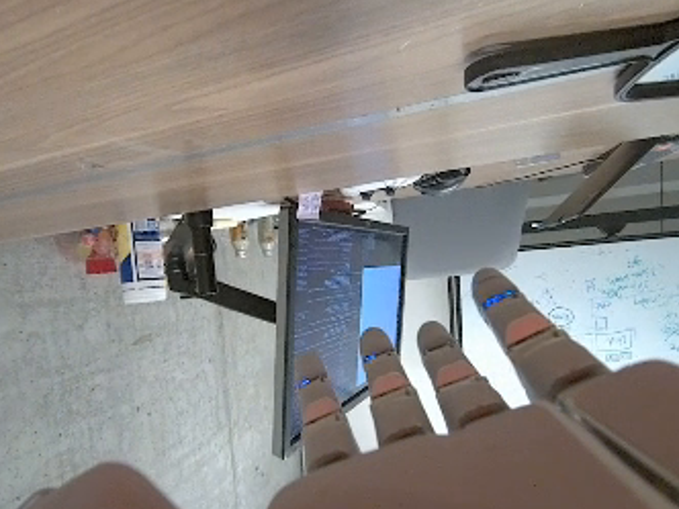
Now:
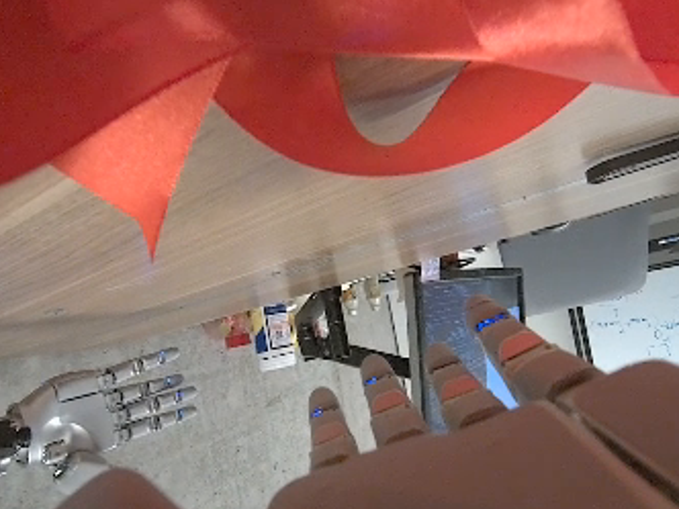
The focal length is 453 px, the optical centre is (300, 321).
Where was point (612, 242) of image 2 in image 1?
[492, 216]
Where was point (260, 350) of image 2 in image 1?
[125, 280]
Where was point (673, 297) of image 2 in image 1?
[536, 277]
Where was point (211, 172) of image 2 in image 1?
out of view
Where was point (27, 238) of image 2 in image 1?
out of view
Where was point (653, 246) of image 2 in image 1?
[526, 227]
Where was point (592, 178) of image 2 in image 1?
[470, 81]
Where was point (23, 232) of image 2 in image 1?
out of view
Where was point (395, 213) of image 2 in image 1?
[228, 84]
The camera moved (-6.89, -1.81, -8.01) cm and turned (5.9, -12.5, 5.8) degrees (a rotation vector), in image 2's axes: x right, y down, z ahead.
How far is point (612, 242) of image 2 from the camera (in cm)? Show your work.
Same point in image 1: (492, 216)
Lens distortion: small, but non-square pixels can throw off triangulation
Depth ≈ 152.5 cm
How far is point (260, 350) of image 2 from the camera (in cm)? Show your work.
Same point in image 1: (125, 280)
Lens distortion: small
Without the rotation = (125, 280) rotated by (-5.9, 12.5, -5.8) degrees = (231, 340)
Disparity in x = 231 - 260 = -29 px
Pixels from centre = 231 - 300 = -69 px
Depth = (focal length × move right - pixels from centre × move ahead) / disparity = (453 × (-6.89) - (-69) × (-8.01)) / (-29) = (-3121.17 - 552.69) / (-29) = -3673.86 / (-29) = 126.7 cm
